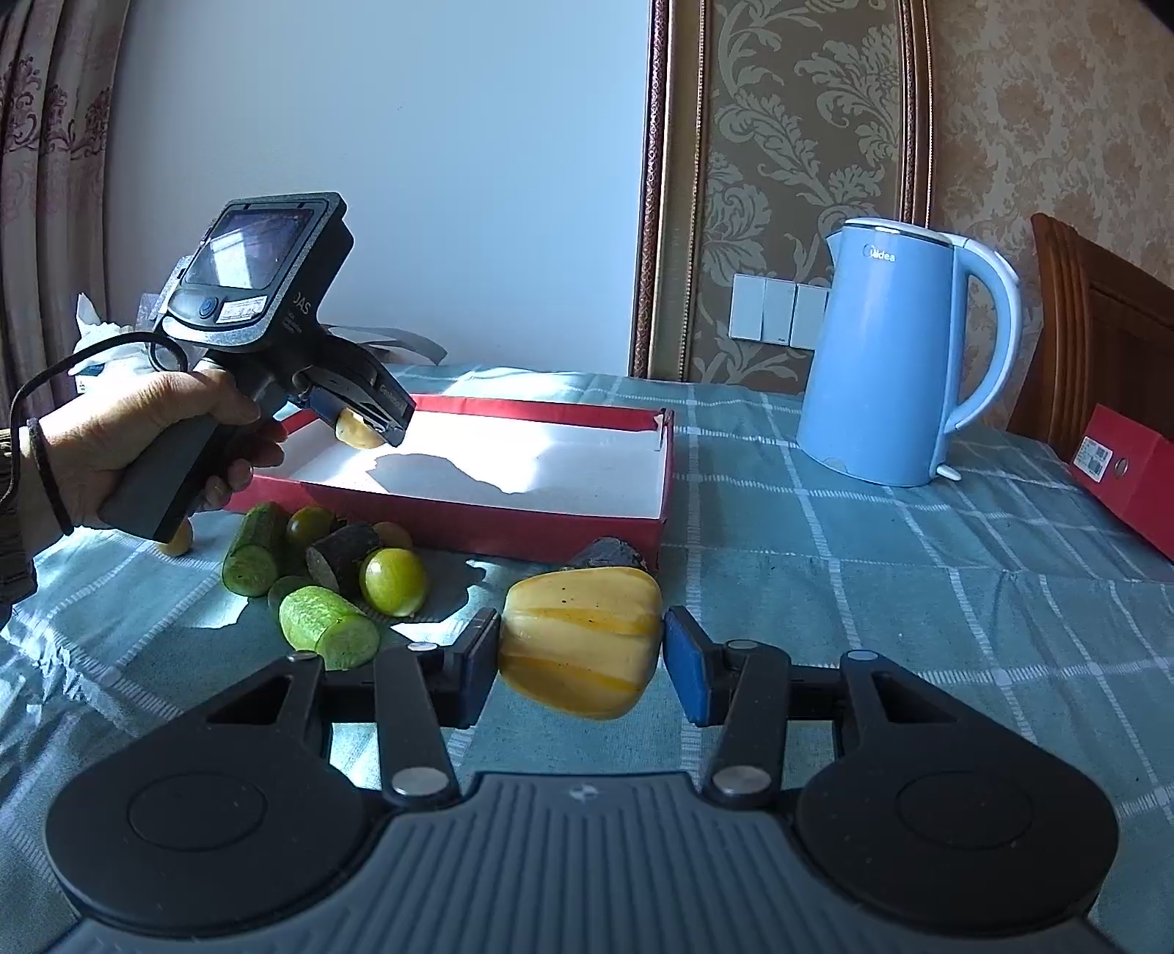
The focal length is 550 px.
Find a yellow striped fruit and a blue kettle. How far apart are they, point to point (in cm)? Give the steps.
Yellow striped fruit: pixel (580, 634), depth ≈ 12.5 cm
Blue kettle: pixel (882, 412), depth ≈ 42.3 cm
Gap in the image plane ≈ 28.0 cm
Depth gap = 42.3 - 12.5 = 29.8 cm
Straight-line distance = √(gap in the image plane² + depth gap²) = √(28.0² + 29.8²) = 40.9 cm
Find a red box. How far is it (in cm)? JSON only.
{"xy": [532, 478], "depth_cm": 40.2}
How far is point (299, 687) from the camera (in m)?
0.075
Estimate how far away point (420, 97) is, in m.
0.691
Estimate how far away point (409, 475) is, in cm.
39.9
